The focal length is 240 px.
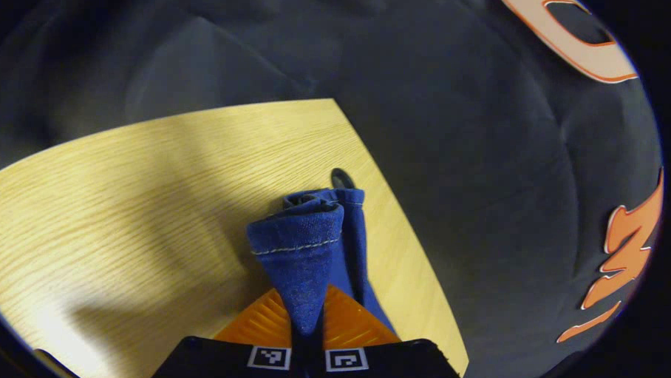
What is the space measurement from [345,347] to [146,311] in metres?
0.119

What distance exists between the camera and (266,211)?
207mm

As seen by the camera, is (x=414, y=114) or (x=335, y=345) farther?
(x=414, y=114)

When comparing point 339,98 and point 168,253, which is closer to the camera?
point 168,253

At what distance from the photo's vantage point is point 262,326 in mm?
87

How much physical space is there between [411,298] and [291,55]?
573 millimetres

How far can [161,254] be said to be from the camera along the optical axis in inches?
4.58

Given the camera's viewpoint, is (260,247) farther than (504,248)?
No

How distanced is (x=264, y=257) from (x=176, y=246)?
2.87 inches

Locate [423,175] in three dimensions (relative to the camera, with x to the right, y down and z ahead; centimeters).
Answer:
(17.4, -2.9, 44.5)

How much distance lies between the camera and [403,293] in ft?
1.161

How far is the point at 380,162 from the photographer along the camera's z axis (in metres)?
0.485

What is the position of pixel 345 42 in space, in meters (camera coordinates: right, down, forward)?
(0.028, -0.309, 0.363)

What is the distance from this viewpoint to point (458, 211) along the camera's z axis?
0.432m

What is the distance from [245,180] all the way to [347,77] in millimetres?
337

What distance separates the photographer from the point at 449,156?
39.7 centimetres

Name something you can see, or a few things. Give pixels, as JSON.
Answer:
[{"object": "cuffs", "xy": [299, 240]}]

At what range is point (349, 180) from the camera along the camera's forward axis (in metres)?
0.358
